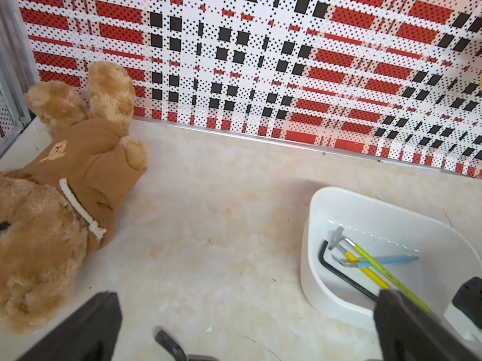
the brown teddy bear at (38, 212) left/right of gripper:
Left
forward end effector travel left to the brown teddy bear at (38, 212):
0.15 m
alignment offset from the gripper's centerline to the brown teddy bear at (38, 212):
Left 0.20 m and down 0.08 m
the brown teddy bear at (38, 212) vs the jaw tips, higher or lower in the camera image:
Higher
